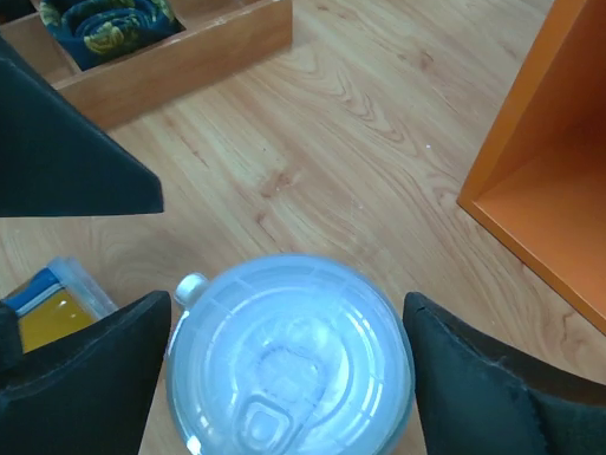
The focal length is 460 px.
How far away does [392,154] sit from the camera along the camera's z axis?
34.5cm

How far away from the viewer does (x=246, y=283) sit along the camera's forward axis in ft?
0.43

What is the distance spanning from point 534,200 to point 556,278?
0.06m

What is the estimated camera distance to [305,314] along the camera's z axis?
12.5 cm

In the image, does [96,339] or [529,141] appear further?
[529,141]

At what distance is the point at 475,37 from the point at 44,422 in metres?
0.45

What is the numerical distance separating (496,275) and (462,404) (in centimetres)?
21.7

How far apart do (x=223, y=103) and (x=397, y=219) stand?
169mm

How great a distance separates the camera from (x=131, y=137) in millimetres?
352

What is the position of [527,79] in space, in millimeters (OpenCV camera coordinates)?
(110, -72, 225)

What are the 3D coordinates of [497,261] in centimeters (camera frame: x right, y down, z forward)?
(12.7, 2.2, 29.7)

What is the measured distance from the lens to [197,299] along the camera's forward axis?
0.13 m

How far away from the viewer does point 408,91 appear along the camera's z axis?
1.246 ft

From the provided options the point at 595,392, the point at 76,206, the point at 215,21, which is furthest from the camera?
the point at 215,21

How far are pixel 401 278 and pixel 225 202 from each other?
130 millimetres

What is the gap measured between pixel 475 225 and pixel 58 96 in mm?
257

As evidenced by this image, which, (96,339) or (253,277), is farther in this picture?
(253,277)

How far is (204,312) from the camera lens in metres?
0.13

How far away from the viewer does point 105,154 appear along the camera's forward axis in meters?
0.16

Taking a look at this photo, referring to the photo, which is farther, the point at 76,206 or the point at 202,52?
the point at 202,52

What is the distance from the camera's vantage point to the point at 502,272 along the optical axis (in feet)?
0.96

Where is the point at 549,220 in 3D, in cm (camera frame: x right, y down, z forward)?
(16.3, -0.5, 30.0)

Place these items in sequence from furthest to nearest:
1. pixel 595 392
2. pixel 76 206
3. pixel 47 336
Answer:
pixel 47 336
pixel 76 206
pixel 595 392
